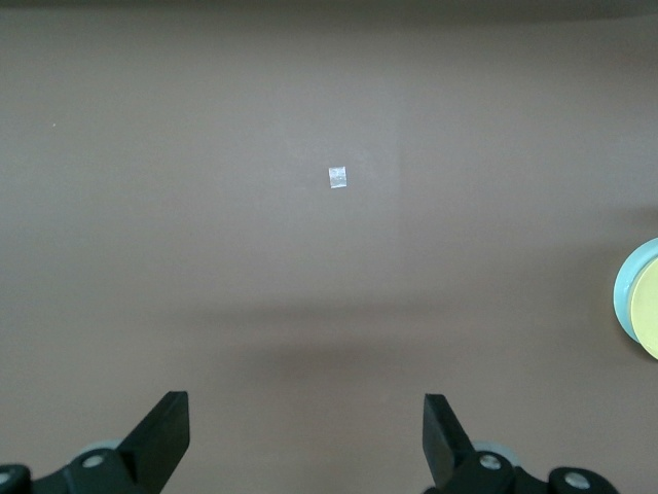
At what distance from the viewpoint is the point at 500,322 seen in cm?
62.4

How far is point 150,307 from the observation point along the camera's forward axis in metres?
0.61

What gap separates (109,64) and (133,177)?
0.542 ft

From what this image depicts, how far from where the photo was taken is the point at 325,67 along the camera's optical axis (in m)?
0.58

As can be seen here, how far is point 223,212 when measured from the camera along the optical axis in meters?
0.60

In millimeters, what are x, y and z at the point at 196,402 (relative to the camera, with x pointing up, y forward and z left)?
(-241, 631, 215)

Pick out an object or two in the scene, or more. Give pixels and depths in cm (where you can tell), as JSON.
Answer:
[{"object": "yellow plate", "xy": [649, 320]}, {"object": "small white scrap", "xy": [337, 178], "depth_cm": 59.7}]

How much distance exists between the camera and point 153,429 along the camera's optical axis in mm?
122

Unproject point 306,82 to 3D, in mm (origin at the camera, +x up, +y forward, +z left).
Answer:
(247, 582, 37)

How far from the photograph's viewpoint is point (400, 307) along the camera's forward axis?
2.031ft

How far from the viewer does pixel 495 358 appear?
2.066 ft

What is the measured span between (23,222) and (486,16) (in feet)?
2.48

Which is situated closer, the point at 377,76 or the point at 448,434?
the point at 448,434

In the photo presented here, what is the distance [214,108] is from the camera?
58.4cm

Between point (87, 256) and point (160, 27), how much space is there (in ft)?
1.17

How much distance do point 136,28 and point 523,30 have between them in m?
0.56

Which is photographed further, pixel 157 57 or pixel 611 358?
pixel 611 358
